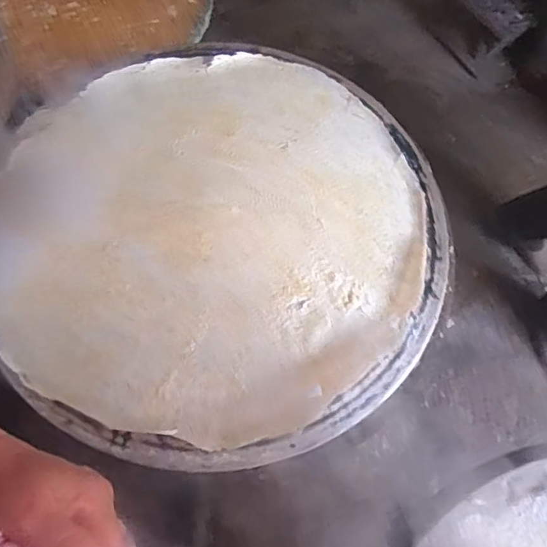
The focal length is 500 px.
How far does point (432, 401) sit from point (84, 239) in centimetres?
101.0

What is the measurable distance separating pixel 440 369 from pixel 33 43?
1287mm

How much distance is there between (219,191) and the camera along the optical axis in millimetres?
670

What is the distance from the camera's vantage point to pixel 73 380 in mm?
582

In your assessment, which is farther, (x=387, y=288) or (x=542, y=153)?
(x=542, y=153)

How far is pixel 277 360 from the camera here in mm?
605

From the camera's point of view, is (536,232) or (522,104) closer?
(536,232)

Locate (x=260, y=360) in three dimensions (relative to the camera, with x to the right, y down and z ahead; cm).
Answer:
(-1.7, 10.0, 60.5)

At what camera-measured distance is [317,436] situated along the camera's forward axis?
1.922 feet

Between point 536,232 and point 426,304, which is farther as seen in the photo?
point 536,232

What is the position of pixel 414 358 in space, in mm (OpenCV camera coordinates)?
(164, 98, 628)

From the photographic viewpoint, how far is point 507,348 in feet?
4.735

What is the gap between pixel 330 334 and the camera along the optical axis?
0.621 m

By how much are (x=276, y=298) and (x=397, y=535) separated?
0.275 metres

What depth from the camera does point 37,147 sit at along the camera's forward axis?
723 millimetres

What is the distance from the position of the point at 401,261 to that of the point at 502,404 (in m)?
0.897

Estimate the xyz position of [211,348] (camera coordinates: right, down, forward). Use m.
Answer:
(-0.075, 0.087, 0.603)

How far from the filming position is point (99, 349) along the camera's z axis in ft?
1.952

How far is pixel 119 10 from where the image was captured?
1089 millimetres

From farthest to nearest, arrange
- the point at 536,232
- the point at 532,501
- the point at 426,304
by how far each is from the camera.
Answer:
the point at 536,232
the point at 426,304
the point at 532,501

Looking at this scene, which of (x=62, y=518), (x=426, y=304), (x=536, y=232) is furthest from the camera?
(x=536, y=232)

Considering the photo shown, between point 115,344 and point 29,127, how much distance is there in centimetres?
38.2

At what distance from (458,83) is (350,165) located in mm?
1321
